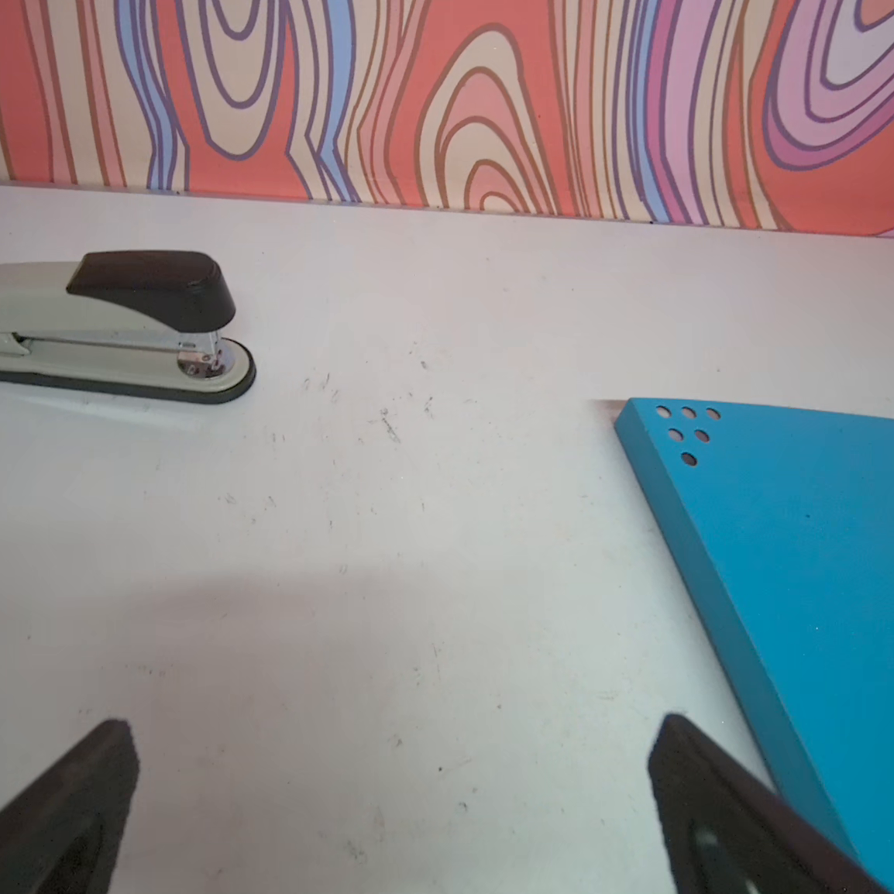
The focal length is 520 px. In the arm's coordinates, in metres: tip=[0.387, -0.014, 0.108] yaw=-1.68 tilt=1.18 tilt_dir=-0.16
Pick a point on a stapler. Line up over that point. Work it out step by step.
Stapler: pixel (108, 324)
Going straight down, the gripper lands at: (338, 835)
Error right in the picture ≈ -0.116 m
Error up in the picture ≈ 0.174 m
Picture right, in the arm's axes = (cos(yaw), sin(yaw)) = (cos(-1.68), sin(-1.68)) = (-0.109, -0.994)
Picture up, in the arm's axes = (-sin(yaw), cos(yaw)) = (0.994, -0.109)
Move = error right * picture right + error up * picture up = -0.116 * (-0.109, -0.994) + 0.174 * (0.994, -0.109) = (0.186, 0.096) m
Goal = tip + move = (0.387, -0.014) + (0.186, 0.096) = (0.573, 0.082) m
Distance to move = sqrt(0.186^2 + 0.096^2) = 0.209 m
Already lined up (within 0.02 m)? 0.209 >= 0.02, so no
